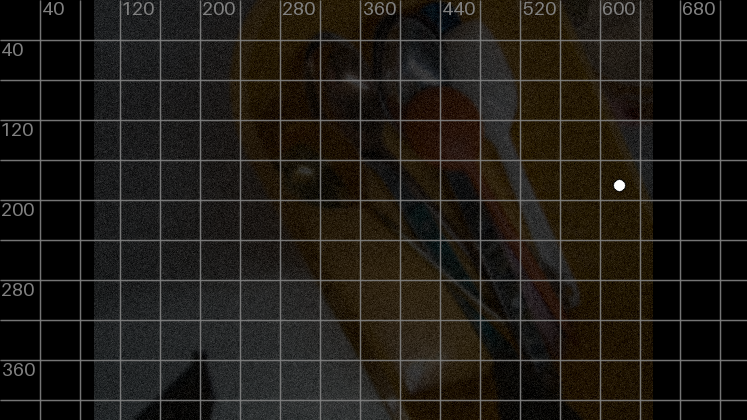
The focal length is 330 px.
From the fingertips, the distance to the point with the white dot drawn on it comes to 6.6in.
